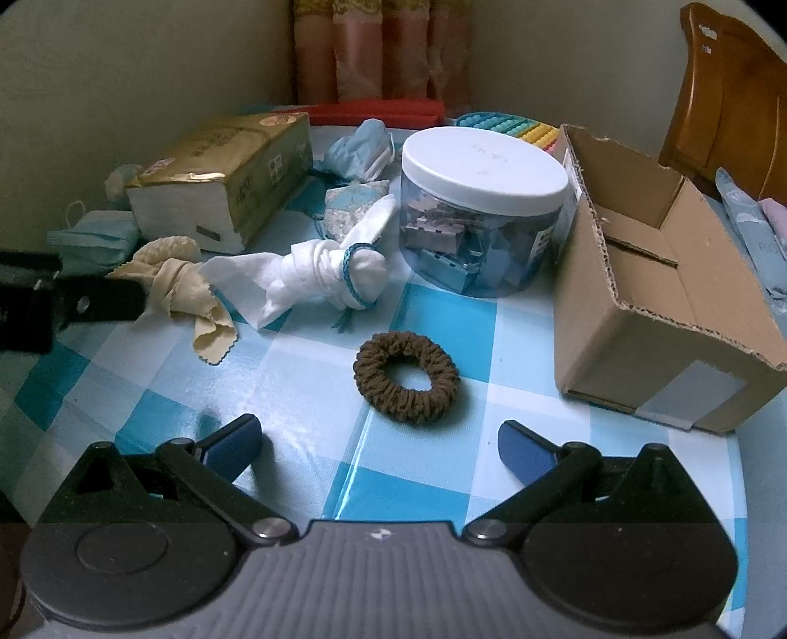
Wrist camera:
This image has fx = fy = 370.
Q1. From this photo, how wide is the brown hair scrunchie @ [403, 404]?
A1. Approx. 5 cm.

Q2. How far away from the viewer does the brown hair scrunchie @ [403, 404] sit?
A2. Approx. 15 cm.

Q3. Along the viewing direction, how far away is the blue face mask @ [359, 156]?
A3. Approx. 28 cm.

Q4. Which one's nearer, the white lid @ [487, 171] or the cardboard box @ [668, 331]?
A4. The cardboard box.

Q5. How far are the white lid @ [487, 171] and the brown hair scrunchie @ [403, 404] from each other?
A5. Approx. 12 cm.

